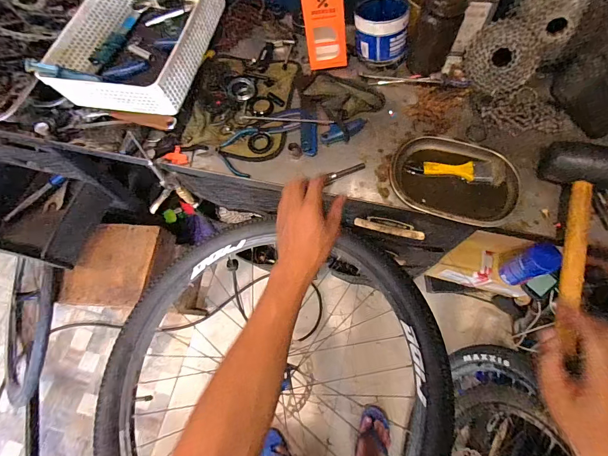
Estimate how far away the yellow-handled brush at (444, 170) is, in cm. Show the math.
Opposite edges: (405, 170), (495, 170)
Real span across the line of sight ≈ 16.0 cm
Span in the image = 495 − 405 = 90 px
Focal length ≈ 330 px
Distance from the camera = focal length × real span ÷ span in the image = 330 × 16.0 ÷ 90 = 58.7 cm
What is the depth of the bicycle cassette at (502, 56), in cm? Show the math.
Opposite edges: (463, 56), (541, 56)
Real span across the line of sight ≈ 14.9 cm
Span in the image = 541 − 463 = 78 px
Distance from the camera = focal length × real span ÷ span in the image = 330 × 14.9 ÷ 78 = 63.0 cm
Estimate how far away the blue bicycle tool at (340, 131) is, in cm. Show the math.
Opposite edges: (321, 135), (365, 125)
Real span across the line of sight ≈ 8.6 cm
Span in the image = √((365 − 321)² + (135 − 125)²) = 45 px
Distance from the camera = focal length × real span ÷ span in the image = 330 × 8.6 ÷ 45 = 63.1 cm
